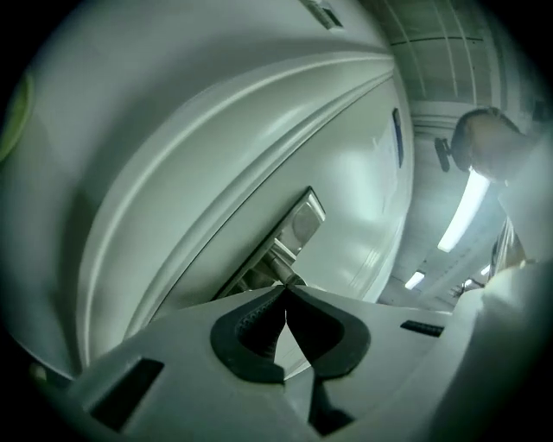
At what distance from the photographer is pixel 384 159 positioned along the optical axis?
1.201 ft

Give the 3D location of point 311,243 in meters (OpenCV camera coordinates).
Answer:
(0.063, 0.045, 0.255)

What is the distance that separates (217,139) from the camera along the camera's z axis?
0.101m

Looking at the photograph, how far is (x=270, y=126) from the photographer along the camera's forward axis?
13.0cm

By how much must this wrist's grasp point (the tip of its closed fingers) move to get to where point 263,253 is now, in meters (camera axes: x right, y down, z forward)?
(-0.032, -0.005, 0.075)

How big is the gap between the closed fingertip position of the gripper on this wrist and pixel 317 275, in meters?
0.235

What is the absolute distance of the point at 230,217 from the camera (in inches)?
6.00

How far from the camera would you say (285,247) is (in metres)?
0.205

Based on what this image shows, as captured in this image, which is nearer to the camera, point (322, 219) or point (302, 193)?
point (302, 193)

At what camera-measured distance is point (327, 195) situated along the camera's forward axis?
24.1 cm

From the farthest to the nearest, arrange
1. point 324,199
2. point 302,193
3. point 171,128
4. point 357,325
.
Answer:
point 324,199 → point 302,193 → point 171,128 → point 357,325

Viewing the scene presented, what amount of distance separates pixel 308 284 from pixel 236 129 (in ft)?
1.096

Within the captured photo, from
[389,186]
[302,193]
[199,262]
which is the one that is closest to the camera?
[199,262]

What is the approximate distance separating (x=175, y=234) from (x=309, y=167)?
201 millimetres

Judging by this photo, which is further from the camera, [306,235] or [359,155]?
[359,155]

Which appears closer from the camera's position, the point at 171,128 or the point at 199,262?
the point at 171,128

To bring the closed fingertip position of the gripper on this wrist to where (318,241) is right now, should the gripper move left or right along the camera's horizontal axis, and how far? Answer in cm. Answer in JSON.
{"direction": "right", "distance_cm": 7.2}

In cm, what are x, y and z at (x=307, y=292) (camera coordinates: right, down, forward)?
(1.9, 5.2, 8.7)

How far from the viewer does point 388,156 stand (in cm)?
38.2

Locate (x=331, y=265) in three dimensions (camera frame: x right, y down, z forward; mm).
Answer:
(140, 124, 335)

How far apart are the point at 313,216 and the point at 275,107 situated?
0.563ft

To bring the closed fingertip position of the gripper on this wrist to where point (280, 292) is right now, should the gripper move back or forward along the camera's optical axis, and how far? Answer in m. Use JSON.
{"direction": "back", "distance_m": 0.019}

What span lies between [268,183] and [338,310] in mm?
153

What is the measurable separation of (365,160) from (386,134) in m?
0.224

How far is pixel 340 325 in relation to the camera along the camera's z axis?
0.164 ft

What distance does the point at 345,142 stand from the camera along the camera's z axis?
0.228 metres

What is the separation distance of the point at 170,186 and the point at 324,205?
0.236 metres
